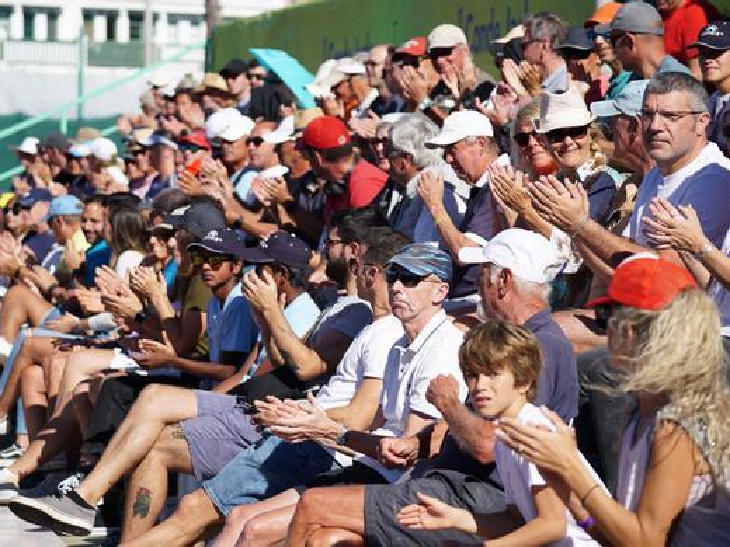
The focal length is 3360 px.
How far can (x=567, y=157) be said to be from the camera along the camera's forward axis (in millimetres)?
13657

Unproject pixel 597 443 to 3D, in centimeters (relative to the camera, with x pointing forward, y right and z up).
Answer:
(1102, 76, -56)

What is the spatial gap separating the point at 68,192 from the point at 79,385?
12.4 meters

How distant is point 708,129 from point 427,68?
5994 mm

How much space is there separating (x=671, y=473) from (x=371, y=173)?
1001 centimetres

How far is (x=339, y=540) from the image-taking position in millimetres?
10696

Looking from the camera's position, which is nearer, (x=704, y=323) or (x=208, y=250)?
(x=704, y=323)

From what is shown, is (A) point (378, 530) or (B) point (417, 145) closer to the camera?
(A) point (378, 530)

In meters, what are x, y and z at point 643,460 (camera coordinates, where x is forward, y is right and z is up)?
(8.48, 0.70, -0.47)

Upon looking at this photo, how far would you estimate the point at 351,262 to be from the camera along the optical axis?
14509 mm

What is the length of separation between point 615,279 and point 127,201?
1249cm

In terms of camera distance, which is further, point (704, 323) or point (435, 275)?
point (435, 275)

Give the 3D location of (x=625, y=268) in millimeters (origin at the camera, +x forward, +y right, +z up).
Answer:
(8916, 691, 13)

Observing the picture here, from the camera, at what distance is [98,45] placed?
186ft

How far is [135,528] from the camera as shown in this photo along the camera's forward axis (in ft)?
47.0

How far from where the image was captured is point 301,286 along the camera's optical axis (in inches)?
603

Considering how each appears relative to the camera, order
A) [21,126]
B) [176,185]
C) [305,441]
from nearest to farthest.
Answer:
[305,441] → [176,185] → [21,126]

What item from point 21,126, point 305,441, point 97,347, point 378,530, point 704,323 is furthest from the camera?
point 21,126

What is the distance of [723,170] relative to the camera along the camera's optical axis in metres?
11.9

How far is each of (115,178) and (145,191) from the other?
67.7 inches

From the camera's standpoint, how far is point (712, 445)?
8.25 metres

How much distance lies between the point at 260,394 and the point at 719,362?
5.95 meters

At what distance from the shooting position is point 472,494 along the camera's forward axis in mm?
10435
